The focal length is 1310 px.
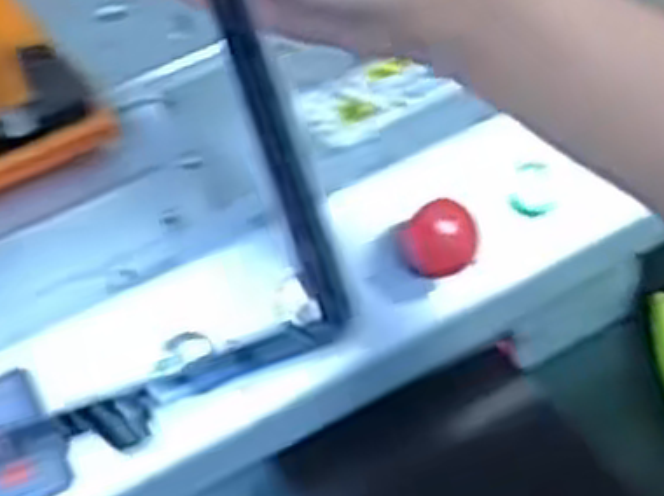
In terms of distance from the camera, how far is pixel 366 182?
0.501 m

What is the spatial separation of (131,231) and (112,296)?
0.94 inches

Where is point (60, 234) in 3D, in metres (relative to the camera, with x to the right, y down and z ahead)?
(-0.095, -0.005, 0.456)

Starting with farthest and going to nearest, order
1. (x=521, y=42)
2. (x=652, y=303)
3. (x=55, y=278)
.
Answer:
1. (x=652, y=303)
2. (x=55, y=278)
3. (x=521, y=42)

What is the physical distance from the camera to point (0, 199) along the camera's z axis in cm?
45.1

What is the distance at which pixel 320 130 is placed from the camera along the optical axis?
515 millimetres

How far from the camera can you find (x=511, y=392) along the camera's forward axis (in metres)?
0.518

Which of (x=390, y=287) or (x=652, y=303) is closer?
(x=390, y=287)

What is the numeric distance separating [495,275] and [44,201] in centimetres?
16.6

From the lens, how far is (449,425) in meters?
0.505

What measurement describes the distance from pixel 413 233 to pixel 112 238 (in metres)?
0.109

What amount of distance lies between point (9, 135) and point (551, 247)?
19.7 centimetres

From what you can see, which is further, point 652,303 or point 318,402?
point 652,303

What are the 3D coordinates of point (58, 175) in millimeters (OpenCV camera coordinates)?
(-96, -26, 458)

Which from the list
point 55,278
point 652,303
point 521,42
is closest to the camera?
point 521,42

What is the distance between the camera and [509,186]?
49.0 centimetres

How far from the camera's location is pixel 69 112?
0.441 m

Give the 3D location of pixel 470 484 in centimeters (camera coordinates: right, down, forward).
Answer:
(5.0, 8.6, 48.2)

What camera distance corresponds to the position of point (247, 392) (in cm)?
46.4

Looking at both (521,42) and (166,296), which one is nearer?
(521,42)

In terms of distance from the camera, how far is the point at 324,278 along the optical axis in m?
0.310

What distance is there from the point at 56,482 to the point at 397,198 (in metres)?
0.163
